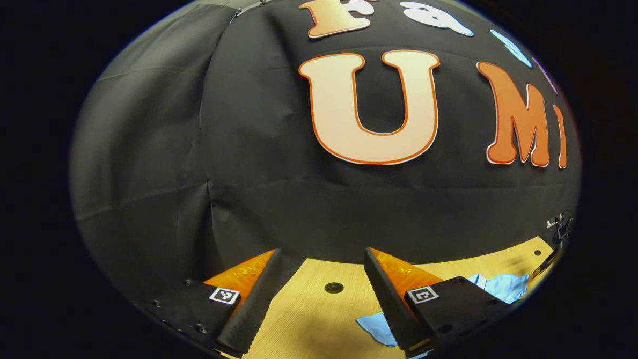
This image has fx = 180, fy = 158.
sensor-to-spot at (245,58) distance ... 374 millimetres
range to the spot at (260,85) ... 408 millimetres
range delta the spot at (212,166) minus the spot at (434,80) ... 168 millimetres
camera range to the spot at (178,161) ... 364 millimetres
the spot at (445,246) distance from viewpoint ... 379 millimetres
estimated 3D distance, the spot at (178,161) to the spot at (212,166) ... 111 millimetres
